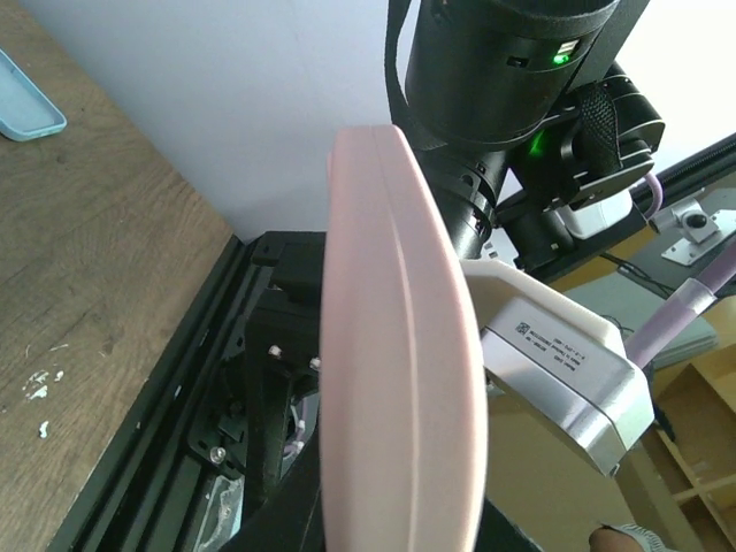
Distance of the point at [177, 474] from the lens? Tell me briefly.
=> Depth: 38.8cm.
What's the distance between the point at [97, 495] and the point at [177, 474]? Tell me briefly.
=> Somewhere around 6.9cm.
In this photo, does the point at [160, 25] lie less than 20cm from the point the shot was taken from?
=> no
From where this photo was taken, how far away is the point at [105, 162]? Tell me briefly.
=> Around 51.3cm.
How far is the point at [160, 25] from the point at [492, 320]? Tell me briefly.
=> roughly 65.3cm
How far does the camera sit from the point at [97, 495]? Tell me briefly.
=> Looks like 32.8cm.
